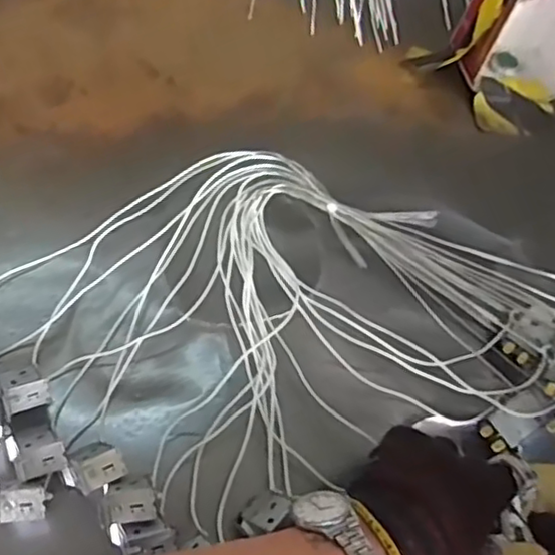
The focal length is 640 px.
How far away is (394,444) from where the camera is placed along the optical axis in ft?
1.620

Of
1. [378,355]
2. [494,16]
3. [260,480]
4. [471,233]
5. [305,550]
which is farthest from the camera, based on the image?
[494,16]

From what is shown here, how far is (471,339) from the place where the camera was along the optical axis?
2.039ft

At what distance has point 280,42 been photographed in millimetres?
783

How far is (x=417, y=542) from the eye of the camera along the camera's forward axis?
1.349 feet

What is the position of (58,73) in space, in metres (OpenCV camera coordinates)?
(-0.244, -0.228, 0.689)

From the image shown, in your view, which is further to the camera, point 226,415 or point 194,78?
point 194,78

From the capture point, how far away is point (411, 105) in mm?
758

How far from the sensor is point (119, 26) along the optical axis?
0.756m

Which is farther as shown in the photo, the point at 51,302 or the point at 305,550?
the point at 51,302

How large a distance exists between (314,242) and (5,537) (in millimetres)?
386

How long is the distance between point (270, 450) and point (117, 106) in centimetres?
39.2

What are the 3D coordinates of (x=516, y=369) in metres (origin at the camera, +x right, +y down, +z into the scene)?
(0.201, 0.083, 0.612)

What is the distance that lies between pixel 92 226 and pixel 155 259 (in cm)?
7.5

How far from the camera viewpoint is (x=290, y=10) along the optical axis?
2.731ft

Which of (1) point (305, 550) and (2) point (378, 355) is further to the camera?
(2) point (378, 355)

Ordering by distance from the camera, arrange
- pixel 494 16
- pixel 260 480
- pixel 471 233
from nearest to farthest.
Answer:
pixel 260 480 → pixel 471 233 → pixel 494 16

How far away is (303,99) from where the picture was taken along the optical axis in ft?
2.352

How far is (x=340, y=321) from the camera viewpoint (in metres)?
0.574

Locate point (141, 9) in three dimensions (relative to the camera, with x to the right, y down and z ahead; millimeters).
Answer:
(-169, -326, 775)

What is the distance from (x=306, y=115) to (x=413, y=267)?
0.207 meters

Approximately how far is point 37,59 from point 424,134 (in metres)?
0.435

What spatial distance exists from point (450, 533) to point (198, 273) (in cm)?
28.3
